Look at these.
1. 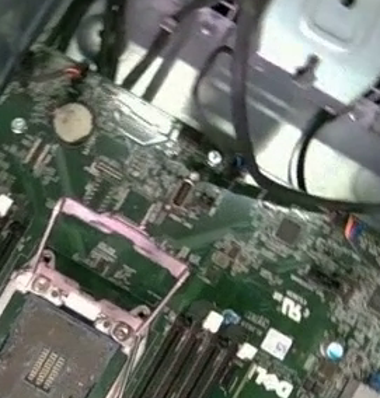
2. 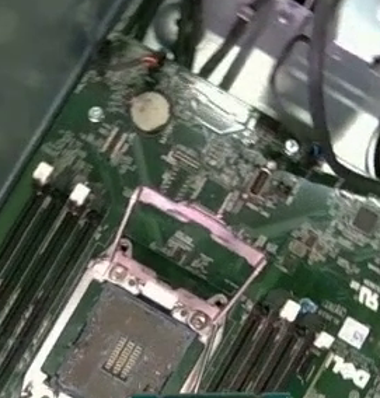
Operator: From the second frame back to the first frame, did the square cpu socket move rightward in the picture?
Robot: no
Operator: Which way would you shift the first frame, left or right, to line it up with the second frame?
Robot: right
